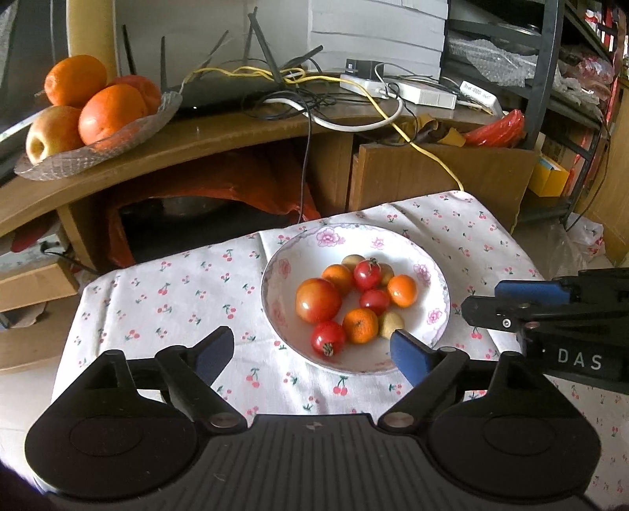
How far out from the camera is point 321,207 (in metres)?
0.56

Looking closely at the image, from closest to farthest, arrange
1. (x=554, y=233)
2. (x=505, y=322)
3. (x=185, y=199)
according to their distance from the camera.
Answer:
(x=505, y=322)
(x=185, y=199)
(x=554, y=233)

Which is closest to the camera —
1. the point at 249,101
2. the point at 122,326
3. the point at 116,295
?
the point at 122,326

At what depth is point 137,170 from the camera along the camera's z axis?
0.908 feet

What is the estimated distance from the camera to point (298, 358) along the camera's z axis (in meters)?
0.26

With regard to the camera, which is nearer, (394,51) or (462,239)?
(462,239)

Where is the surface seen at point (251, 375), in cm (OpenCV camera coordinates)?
(-5.5, 9.9, 24.7)

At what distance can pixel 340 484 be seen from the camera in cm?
4.2

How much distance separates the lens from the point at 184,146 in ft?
0.95

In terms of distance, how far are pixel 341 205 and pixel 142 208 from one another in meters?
0.33

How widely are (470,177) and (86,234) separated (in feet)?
2.00

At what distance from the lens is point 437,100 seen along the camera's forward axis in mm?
493

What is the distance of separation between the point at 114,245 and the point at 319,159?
39.1 centimetres

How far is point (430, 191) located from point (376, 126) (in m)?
0.15

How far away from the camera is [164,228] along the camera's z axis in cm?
42.6

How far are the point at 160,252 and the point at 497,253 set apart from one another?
48.9cm

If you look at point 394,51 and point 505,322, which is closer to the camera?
point 505,322

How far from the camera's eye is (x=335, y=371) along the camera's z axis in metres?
0.22

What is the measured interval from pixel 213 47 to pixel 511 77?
2.231 feet

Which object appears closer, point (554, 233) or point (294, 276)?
point (294, 276)

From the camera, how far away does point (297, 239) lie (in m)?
0.33

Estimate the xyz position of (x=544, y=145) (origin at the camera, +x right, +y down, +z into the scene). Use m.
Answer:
(1.017, -0.523, 0.904)

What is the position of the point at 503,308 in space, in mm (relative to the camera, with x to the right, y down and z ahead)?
(105, 24, 135)
